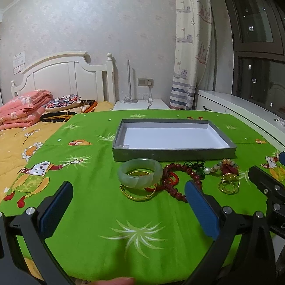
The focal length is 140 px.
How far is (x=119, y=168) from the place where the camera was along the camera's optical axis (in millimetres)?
225

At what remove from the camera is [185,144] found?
33.8 cm

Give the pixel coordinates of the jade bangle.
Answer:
(140,173)

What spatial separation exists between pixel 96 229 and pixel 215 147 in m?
0.329

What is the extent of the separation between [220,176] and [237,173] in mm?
38

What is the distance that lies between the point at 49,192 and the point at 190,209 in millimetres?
244

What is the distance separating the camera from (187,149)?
26.4 cm

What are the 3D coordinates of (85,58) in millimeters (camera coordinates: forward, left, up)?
(1204, 619, 958)

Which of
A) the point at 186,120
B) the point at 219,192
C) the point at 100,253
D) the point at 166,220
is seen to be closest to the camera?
the point at 100,253

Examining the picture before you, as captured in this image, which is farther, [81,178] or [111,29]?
[111,29]

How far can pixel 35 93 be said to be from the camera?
3.426 feet

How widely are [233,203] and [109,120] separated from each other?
45.4 centimetres

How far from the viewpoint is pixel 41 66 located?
3.622 ft

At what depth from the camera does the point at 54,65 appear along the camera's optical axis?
1141mm

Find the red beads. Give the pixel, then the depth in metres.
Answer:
[176,182], 0.225 metres

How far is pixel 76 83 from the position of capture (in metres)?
1.307

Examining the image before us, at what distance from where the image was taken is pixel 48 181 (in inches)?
8.46

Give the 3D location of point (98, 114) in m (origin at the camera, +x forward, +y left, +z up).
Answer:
(0.554, 0.187, 0.122)

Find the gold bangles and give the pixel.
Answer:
(138, 194)

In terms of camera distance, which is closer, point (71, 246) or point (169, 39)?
point (71, 246)
